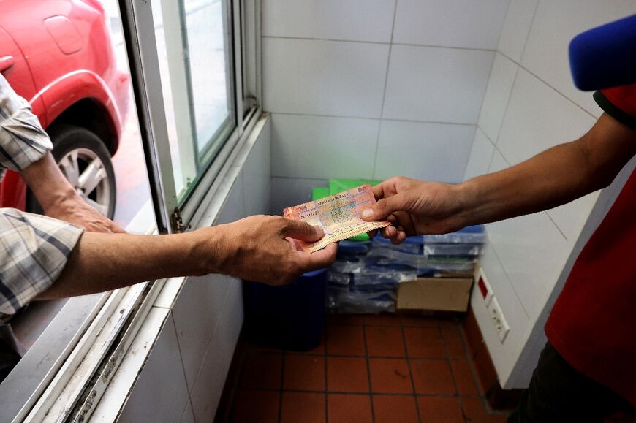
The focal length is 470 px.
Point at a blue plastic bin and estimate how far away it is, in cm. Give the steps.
Position in the image: (286, 313)
Opposite edges: (245, 326), (324, 300)
Size in pixels = sqrt((324 - 245)**2 + (326 - 300)**2) = 83 px
Physical size ~ 28.8 cm
Distance = focal length * physical size / size in pixels = 470 * 28.8 / 83 = 163.1 cm
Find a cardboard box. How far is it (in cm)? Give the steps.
Position in the image: (434, 294)
Opposite edges: (398, 296), (469, 293)
Size in pixels = sqrt((469 - 398)**2 + (296 - 293)**2) = 71 px
Physical size ~ 27.2 cm
Distance = focal length * physical size / size in pixels = 470 * 27.2 / 71 = 180.1 cm
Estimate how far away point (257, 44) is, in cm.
164.7
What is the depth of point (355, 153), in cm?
185.3
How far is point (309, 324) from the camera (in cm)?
165.7
